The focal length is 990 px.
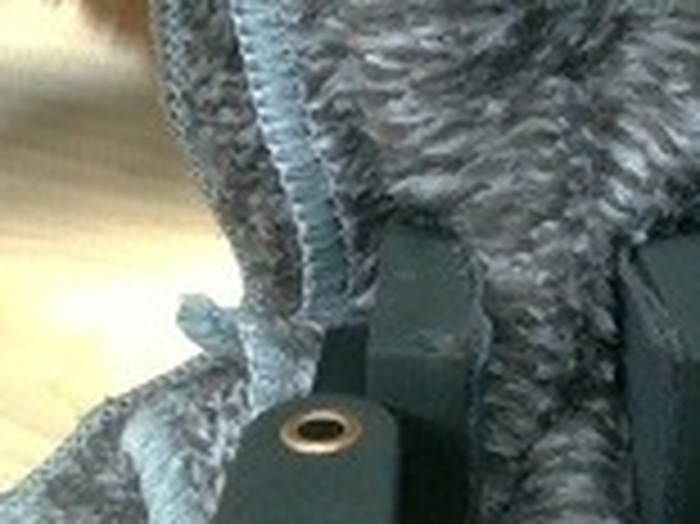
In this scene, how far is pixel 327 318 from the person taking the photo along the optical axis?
9.8 cm

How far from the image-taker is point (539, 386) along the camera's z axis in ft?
0.291

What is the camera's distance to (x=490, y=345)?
0.086 metres

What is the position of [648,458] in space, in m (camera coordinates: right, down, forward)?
(0.025, 0.017, 0.081)

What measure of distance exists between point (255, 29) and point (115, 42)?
0.664 feet

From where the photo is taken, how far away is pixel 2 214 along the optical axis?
254 millimetres

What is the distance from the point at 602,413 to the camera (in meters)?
0.090

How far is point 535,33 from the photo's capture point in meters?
0.086

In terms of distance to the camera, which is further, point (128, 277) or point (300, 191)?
point (128, 277)

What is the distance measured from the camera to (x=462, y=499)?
0.077 meters

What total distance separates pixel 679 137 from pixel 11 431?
17.9 centimetres

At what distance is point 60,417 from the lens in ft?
0.740

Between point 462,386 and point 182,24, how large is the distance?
45 mm

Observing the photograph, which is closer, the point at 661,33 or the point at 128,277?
the point at 661,33

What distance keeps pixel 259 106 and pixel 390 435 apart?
0.115ft

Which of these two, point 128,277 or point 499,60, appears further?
point 128,277

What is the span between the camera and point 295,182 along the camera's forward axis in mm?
92

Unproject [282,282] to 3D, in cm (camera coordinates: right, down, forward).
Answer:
(-0.7, 0.2, 10.2)

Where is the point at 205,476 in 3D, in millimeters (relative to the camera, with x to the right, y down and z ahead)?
(-14, 21, 98)

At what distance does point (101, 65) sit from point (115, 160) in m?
0.033

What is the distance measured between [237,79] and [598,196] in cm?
3.5
